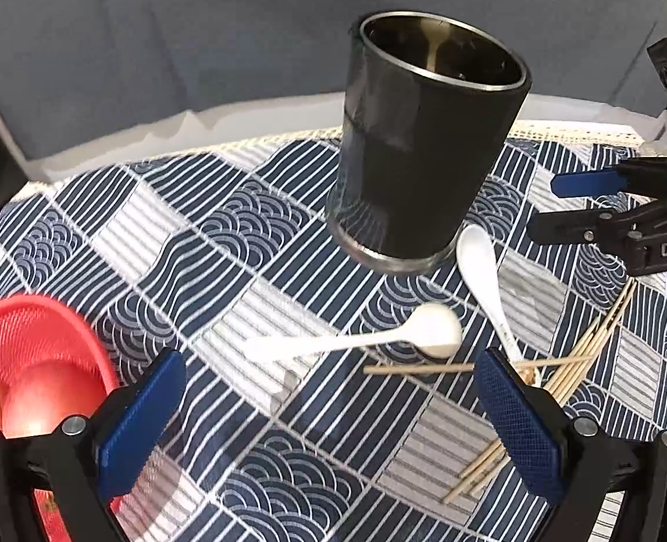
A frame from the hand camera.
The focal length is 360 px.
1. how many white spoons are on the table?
two
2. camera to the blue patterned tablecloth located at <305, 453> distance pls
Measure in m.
0.203 m
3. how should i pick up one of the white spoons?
gently, by the handle
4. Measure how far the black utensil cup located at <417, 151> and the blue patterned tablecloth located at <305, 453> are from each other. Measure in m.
0.189 m
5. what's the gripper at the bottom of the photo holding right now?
nothing, its jaws are open
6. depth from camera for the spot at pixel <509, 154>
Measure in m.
0.362 m
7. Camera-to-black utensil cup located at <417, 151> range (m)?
0.180 m
